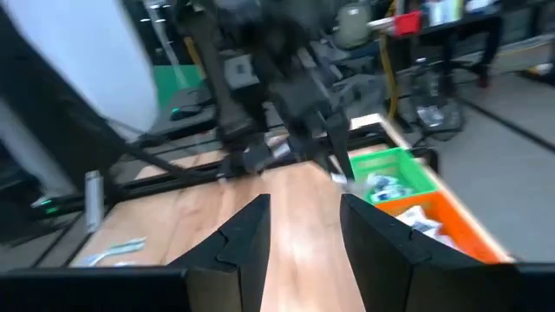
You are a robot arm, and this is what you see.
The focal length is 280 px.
Where does the orange basket near column 440, row 211 lie vertically with respect to the gripper's line of approach, according to the wrist camera (millimeters)?
Answer:
You need 174 millimeters down.
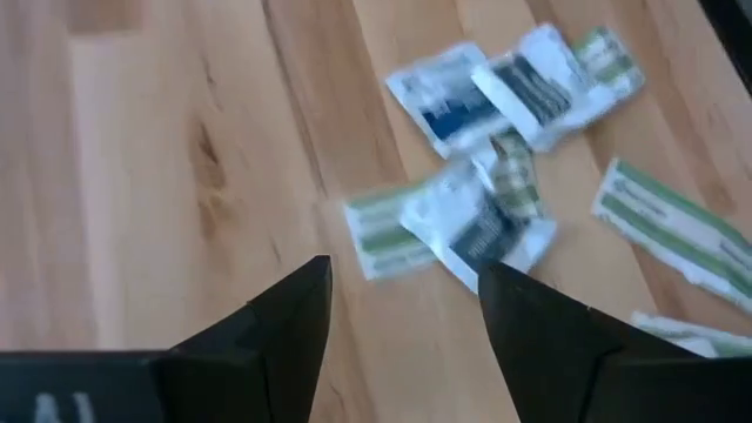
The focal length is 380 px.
Where does the white antiseptic packet near column 448, row 106 lie vertically with respect to the gripper's line of approach, according to the wrist camera (millimeters)?
Answer:
You need 43 millimeters up.
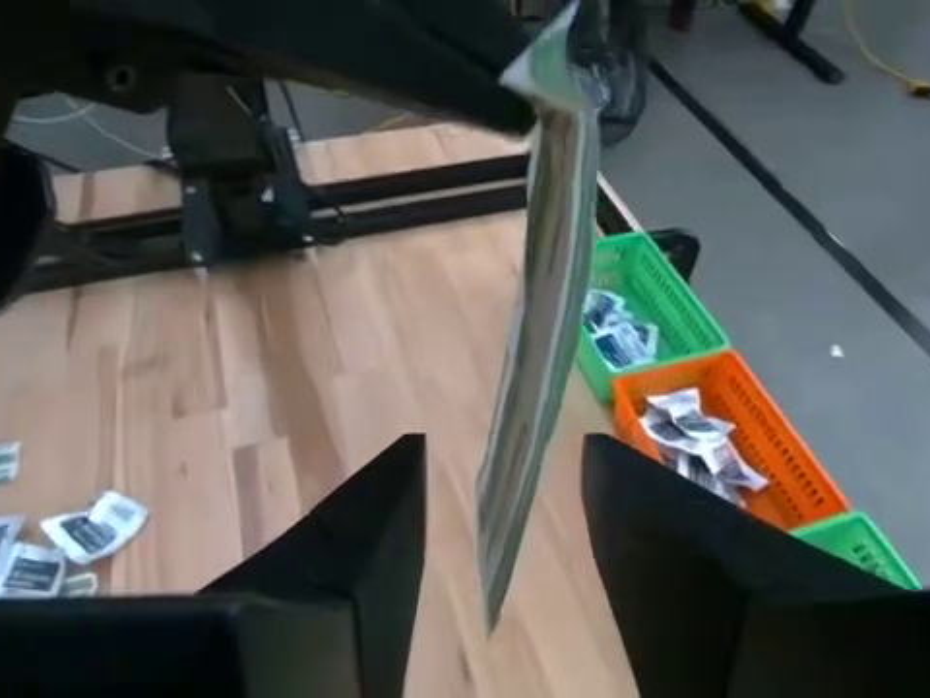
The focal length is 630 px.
Where does the white packet near column 95, row 532 lie vertically with respect to the gripper's line of approach, according to the wrist camera (millimeters)?
Answer:
You need 222 millimeters down.
